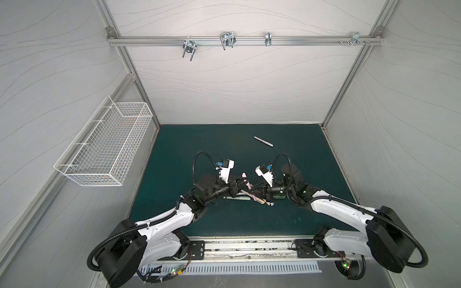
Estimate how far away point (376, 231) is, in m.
0.421
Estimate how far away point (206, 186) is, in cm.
59.7
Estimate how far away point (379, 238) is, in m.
0.420
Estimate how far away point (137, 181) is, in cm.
101.6
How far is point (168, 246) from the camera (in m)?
0.584
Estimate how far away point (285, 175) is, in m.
0.645
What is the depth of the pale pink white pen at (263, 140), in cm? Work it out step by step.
Physical size ≈ 14.4 cm
Edges: (253, 136), (273, 145)
Apparent size = sqrt((273 - 253)^2 + (145 - 136)^2) = 22 px
Focal length ≈ 180 px
Depth = focal length * physical size / apparent size = 180 * 14.4 / 22 = 117.8 cm
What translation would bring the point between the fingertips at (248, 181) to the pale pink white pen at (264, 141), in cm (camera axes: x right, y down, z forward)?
13.5, -17.1, 40.3
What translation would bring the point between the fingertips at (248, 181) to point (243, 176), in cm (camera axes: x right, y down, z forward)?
-2.1, -2.4, -1.0
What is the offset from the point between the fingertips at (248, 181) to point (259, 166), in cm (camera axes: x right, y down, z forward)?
4.6, -6.5, -2.9
